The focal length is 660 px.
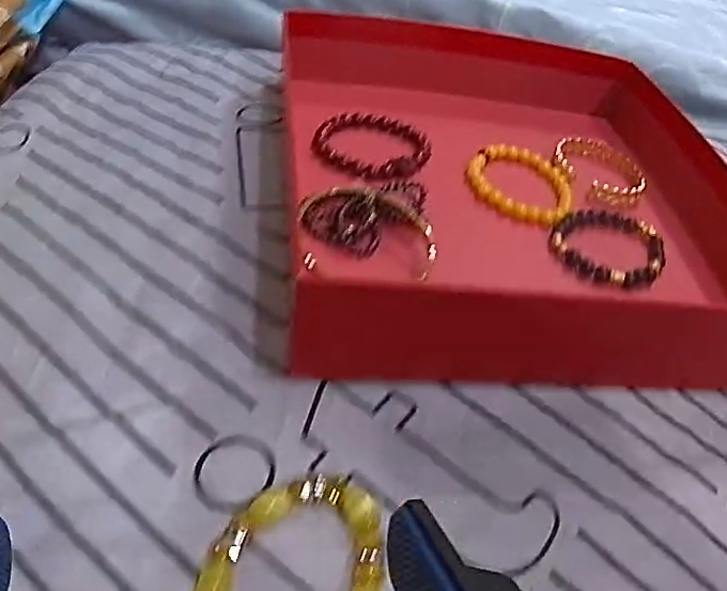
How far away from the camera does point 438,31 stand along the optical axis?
1.269 ft

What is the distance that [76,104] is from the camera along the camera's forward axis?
1.160 feet

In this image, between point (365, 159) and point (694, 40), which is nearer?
point (365, 159)

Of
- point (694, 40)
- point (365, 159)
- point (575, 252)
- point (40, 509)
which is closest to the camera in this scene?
point (40, 509)

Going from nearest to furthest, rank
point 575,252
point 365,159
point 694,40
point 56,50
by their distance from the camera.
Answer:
1. point 575,252
2. point 365,159
3. point 56,50
4. point 694,40

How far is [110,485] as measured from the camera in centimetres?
19.0

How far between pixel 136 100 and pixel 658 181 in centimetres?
32.4

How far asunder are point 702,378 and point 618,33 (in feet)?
1.238

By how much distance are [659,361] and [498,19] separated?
0.359m

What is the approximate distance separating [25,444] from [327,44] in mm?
295

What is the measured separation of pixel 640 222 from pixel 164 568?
292 millimetres

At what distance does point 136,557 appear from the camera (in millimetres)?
175

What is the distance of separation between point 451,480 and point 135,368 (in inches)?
4.65

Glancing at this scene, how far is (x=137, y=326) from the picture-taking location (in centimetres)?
23.8

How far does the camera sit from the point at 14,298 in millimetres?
236

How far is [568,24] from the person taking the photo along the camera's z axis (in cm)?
51.0

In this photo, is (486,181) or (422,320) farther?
(486,181)

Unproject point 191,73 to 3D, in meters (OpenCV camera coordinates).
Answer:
(-0.103, -0.143, 0.393)

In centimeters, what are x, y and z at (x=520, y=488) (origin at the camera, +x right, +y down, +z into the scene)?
(5.6, 6.4, 21.7)

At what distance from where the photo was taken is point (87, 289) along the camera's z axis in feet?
0.808

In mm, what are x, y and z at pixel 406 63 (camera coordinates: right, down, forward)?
(33, -145, 399)

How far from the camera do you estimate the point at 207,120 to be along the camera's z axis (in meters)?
0.355
